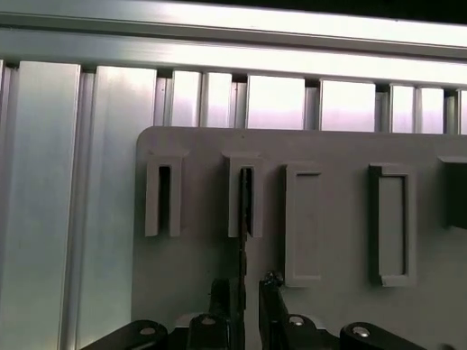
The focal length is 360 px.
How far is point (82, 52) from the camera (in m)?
0.183
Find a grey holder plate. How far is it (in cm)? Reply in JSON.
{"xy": [359, 214], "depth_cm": 18.4}
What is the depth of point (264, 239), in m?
0.180
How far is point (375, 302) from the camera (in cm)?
18.3
